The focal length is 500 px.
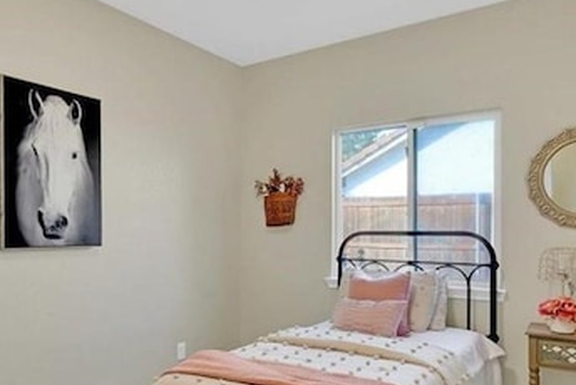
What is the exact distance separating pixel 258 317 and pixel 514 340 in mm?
1979

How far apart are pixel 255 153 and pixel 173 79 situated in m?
0.99

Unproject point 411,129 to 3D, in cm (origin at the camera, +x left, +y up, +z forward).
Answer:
(-87, 44, 377)

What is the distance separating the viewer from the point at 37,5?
9.33 ft

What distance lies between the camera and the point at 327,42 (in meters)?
4.06

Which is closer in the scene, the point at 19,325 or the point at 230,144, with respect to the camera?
the point at 19,325

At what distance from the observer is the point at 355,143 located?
159 inches

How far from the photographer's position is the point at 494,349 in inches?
121

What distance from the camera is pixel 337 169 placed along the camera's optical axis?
4062 millimetres

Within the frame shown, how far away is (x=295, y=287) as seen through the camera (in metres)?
4.11

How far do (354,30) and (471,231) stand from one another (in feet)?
5.46

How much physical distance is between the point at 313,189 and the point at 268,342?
5.25ft

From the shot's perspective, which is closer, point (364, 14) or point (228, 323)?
point (364, 14)

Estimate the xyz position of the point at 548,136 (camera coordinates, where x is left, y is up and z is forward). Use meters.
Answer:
(-1.56, 0.33, 3.24)

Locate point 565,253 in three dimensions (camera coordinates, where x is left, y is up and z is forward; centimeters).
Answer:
(-160, -37, 309)

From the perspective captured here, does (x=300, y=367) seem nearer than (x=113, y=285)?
Yes

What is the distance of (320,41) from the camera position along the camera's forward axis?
4.02 meters

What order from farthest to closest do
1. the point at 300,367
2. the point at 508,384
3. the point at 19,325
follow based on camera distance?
the point at 508,384
the point at 19,325
the point at 300,367

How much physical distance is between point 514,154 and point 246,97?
2245 millimetres

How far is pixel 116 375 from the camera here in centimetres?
320

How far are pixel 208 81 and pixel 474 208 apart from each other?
7.48 feet

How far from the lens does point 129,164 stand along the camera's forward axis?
11.1 ft

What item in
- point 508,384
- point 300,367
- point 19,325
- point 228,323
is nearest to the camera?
point 300,367
